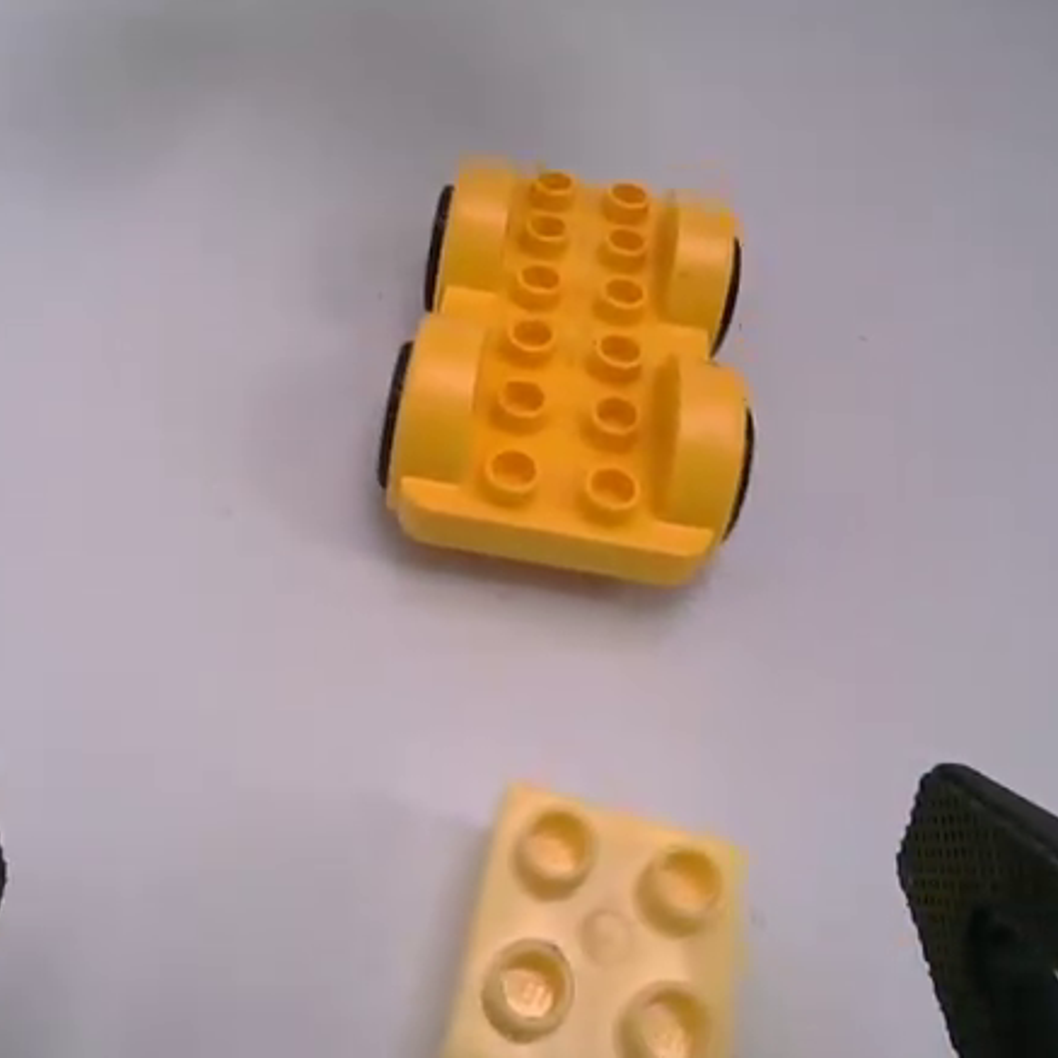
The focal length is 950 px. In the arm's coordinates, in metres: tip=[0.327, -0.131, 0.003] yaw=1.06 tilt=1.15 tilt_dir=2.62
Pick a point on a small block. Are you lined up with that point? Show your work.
Small block: at (600, 936)
Where the gripper would land, going straight down: (444, 946)
Gap right in the picture ≈ 0.018 m
Gap up in the picture ≈ -0.004 m
Picture right, in the arm's axes = (cos(yaw), sin(yaw)) = (cos(1.06), sin(1.06)) = (0.489, 0.872)
Picture up, in the arm's axes = (-sin(yaw), cos(yaw)) = (-0.872, 0.489)
Move = gap right * picture right + gap up * picture up = 0.018 * (0.489, 0.872) + (-0.004) * (-0.872, 0.489) = (0.012, 0.014) m
New position = tip + move = (0.327, -0.131) + (0.012, 0.014) = (0.339, -0.117) m
Distance to move = sqrt(0.012^2 + 0.014^2) = 0.018 m
Lined up (within 0.02 m)? 0.018 < 0.02, so yes
